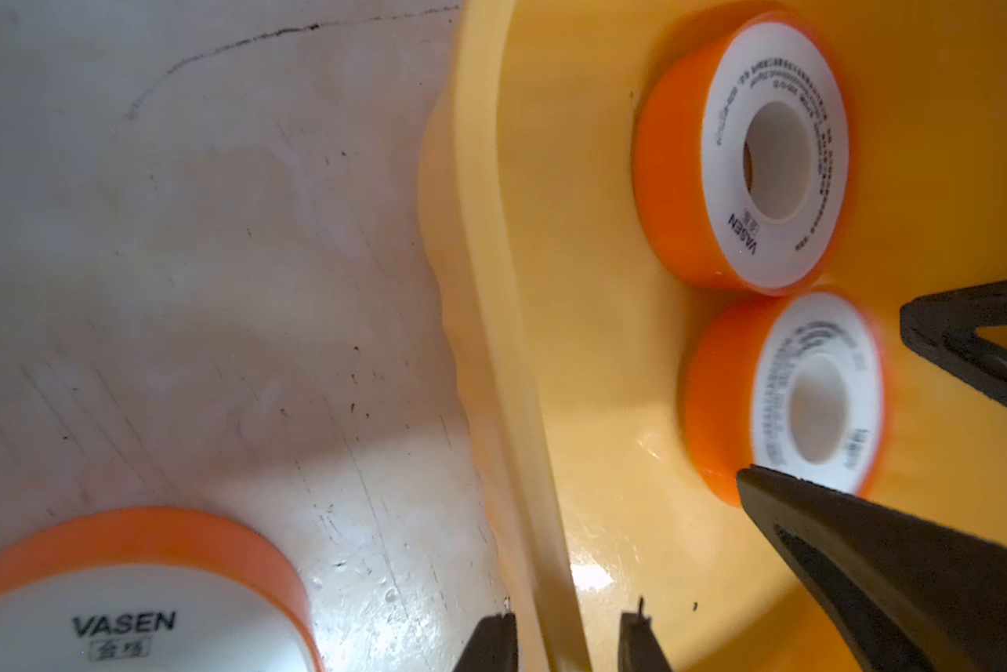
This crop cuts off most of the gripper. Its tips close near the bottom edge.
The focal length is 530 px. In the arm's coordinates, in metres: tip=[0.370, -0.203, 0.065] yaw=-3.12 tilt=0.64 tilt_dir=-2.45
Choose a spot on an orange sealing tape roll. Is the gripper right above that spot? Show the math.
Orange sealing tape roll: pixel (785, 394)
Spot straight below the gripper: (553, 649)
Offset right in the picture ≈ 0.092 m
Offset up in the picture ≈ 0.033 m
Picture right, in the arm's axes = (cos(yaw), sin(yaw)) = (cos(-3.12), sin(-3.12)) = (-1.000, -0.022)
Picture up, in the arm's axes = (-sin(yaw), cos(yaw)) = (0.022, -1.000)
Move = offset right * picture right + offset up * picture up = 0.092 * (-1.000, -0.022) + 0.033 * (0.022, -1.000) = (-0.091, -0.035) m
Goal = tip + move = (0.370, -0.203) + (-0.091, -0.035) = (0.279, -0.238) m
Distance to move = sqrt((-0.091)^2 + (-0.035)^2) = 0.097 m
Lined up (within 0.02 m)? 0.097 >= 0.02, so no
